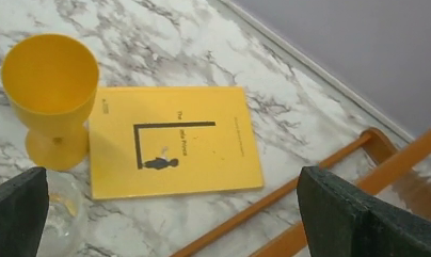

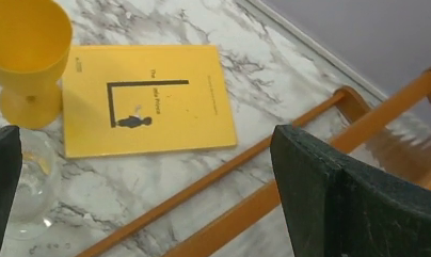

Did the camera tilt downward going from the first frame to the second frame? yes
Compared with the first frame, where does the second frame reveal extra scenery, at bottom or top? bottom
